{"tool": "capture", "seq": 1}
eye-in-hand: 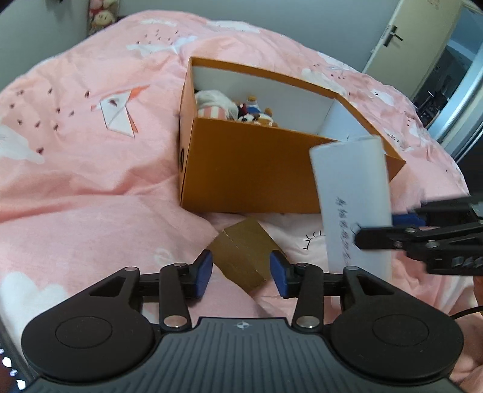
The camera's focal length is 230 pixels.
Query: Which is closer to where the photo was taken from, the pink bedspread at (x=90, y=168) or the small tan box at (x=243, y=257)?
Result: small tan box
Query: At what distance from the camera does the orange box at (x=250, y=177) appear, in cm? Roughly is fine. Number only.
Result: 23
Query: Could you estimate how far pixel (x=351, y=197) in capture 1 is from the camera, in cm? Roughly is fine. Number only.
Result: 17
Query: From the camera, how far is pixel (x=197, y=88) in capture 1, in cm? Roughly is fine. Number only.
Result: 33
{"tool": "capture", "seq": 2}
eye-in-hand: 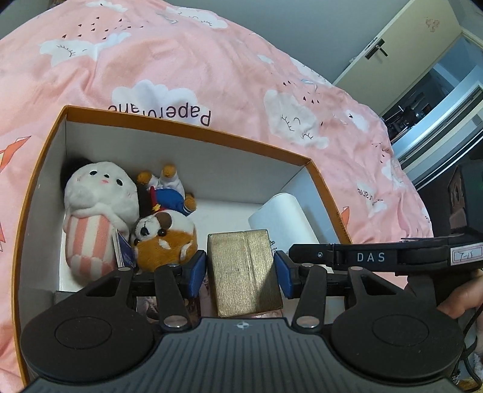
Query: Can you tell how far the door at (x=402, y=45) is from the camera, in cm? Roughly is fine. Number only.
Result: 126
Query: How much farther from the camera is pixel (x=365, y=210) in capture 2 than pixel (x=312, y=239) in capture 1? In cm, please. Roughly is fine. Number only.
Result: 14
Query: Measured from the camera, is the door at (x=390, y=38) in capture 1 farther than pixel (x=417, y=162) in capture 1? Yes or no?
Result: yes
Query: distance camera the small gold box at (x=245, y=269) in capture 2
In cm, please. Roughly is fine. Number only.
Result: 13
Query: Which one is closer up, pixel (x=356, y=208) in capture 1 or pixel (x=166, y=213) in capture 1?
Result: pixel (x=356, y=208) in capture 1
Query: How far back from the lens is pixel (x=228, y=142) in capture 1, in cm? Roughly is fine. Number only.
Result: 19
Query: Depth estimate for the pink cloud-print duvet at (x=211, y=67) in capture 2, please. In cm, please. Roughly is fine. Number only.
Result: 33
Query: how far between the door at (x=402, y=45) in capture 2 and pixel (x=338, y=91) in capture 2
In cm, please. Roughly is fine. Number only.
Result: 133
